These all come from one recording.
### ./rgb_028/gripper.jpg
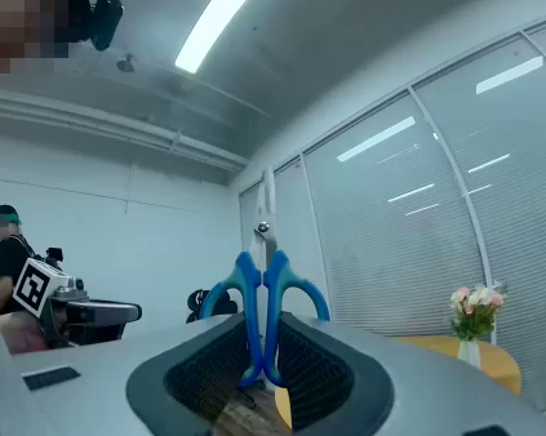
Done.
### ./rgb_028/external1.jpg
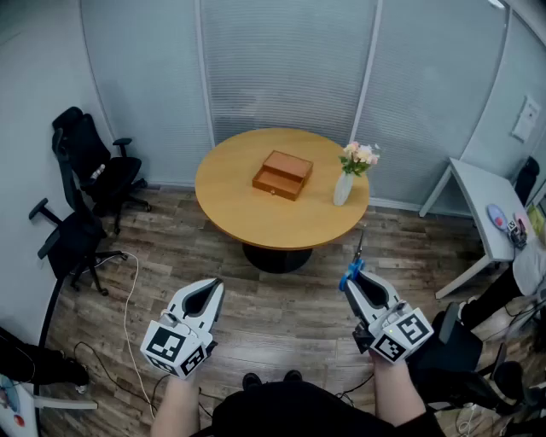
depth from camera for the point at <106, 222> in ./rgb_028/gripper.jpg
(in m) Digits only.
1.60
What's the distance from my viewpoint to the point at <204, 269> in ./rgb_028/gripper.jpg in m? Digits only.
2.15
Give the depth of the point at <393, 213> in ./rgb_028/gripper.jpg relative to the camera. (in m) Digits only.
1.20
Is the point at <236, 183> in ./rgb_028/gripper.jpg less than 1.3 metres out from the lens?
No
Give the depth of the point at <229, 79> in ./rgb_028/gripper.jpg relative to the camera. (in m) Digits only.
2.01
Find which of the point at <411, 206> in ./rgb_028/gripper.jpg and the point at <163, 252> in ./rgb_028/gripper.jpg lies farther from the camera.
point at <163, 252> in ./rgb_028/gripper.jpg
